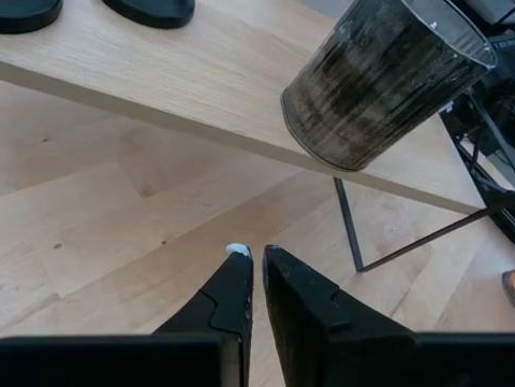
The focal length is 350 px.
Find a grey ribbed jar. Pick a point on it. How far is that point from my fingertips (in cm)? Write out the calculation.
Where the fingertips would meet: pixel (254, 257), depth ~ 11.0 cm
Grey ribbed jar: pixel (405, 53), depth ~ 16.3 cm
Forward = object depth - fingertip depth = 16.3 - 11.0 = 5.3 cm
Right of the fingertips ~ 7.6 cm
Down from the fingertips ~ -8.7 cm
Total distance = sqrt(forward**2 + right**2 + down**2) = sqrt(5.3**2 + 7.6**2 + (-8.7)**2) = 12.7 cm
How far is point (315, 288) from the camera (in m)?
0.074
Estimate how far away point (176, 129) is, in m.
0.192
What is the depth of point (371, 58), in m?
0.172
